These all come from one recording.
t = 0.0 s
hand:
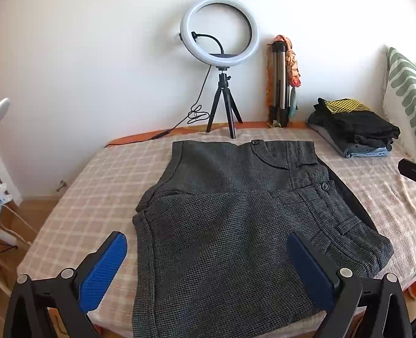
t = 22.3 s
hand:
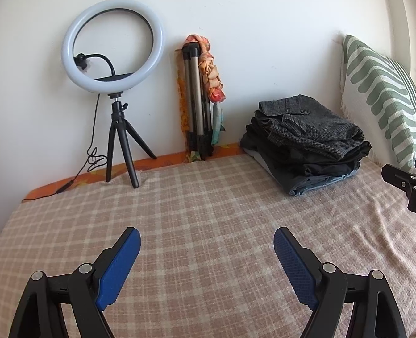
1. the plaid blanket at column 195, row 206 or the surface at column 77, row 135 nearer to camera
plaid blanket at column 195, row 206
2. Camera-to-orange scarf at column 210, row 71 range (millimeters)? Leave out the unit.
397
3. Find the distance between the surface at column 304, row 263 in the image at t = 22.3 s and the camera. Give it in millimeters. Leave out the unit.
70
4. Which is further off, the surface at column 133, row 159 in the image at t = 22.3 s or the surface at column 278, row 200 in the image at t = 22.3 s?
surface at column 133, row 159 in the image at t = 22.3 s
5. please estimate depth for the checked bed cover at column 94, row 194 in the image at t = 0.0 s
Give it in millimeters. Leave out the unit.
415
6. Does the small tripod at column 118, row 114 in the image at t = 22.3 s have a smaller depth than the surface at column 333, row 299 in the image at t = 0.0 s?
No
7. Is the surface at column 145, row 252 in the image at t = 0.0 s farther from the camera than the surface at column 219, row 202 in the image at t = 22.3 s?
No
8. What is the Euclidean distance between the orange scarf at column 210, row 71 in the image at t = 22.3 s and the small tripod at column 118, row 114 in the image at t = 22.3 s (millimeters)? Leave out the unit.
231
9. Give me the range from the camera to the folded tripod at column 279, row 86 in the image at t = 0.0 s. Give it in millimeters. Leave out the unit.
550
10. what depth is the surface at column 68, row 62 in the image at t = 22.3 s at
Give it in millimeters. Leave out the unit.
282
